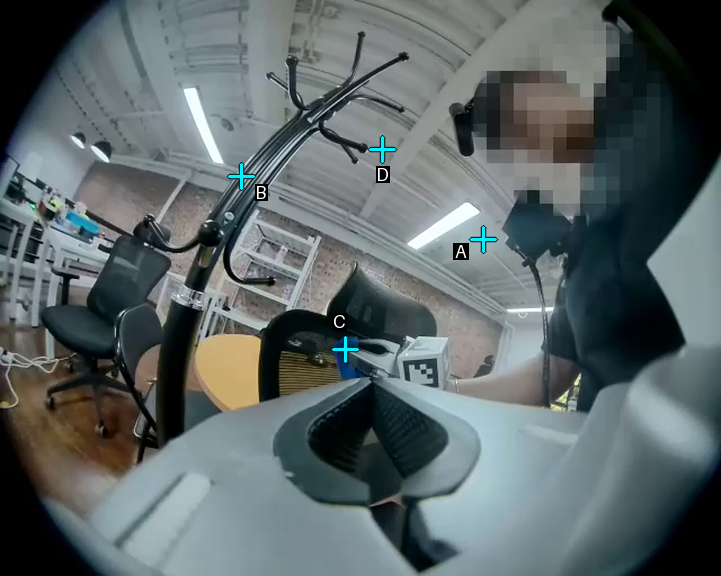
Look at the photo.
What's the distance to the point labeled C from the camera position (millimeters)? approximately 314 millimeters
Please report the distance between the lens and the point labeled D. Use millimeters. approximately 1673 millimeters
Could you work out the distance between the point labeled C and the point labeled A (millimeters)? approximately 2918 millimeters
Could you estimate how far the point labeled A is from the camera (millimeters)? approximately 2315 millimeters
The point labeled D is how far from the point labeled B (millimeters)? approximately 2165 millimeters
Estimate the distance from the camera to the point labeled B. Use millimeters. approximately 199 millimeters
